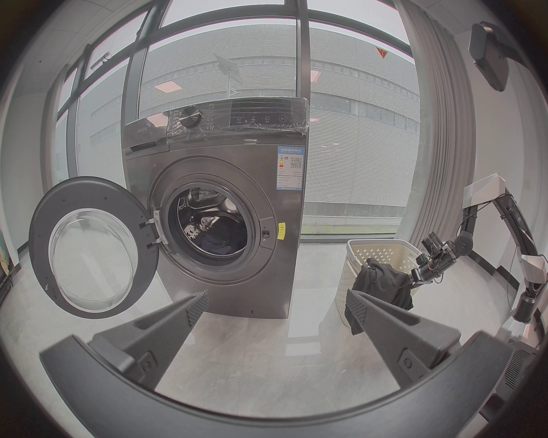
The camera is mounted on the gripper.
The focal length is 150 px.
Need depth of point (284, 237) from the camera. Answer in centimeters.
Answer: About 43.4 cm from the camera.
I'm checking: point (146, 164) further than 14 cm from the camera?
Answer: yes
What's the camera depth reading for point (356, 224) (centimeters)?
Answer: The depth is 128.0 cm.
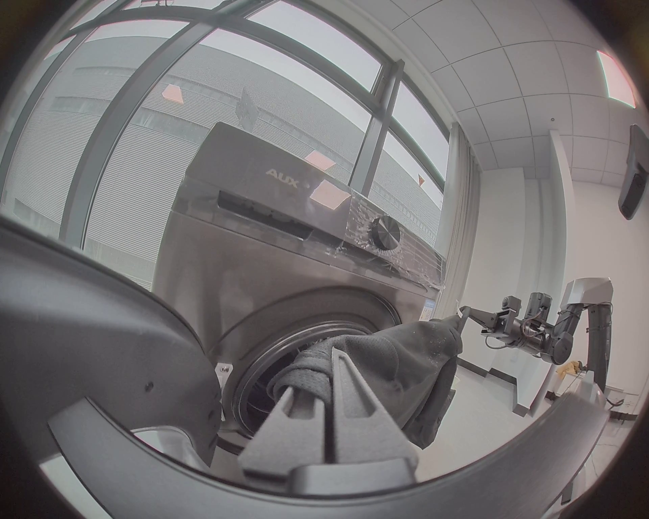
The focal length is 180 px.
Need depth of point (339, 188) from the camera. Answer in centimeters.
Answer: About 24.7 cm from the camera.
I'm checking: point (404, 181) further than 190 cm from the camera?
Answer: no
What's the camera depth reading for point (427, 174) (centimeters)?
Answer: The depth is 159.5 cm.
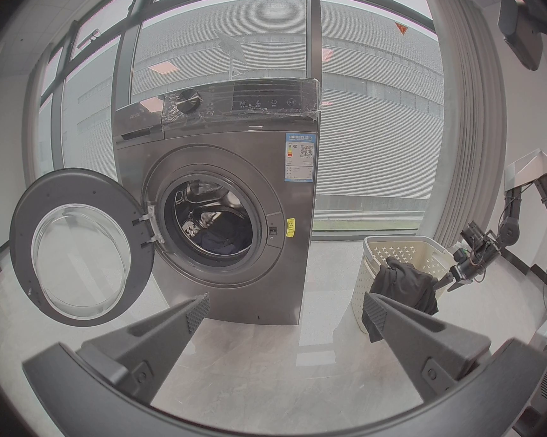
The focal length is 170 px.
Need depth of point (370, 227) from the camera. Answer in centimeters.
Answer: About 127.3 cm from the camera.
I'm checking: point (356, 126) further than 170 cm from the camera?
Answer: no
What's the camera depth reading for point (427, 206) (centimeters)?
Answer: The depth is 98.9 cm.
